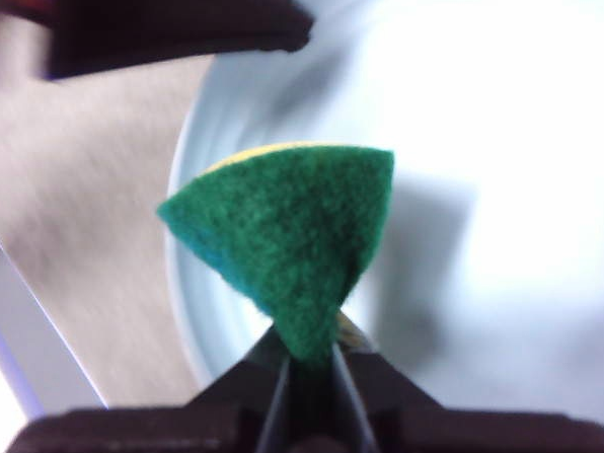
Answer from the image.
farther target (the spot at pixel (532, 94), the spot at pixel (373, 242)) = spot at pixel (532, 94)
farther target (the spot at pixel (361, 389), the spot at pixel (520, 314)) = spot at pixel (520, 314)
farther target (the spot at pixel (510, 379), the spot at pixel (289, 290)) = spot at pixel (510, 379)
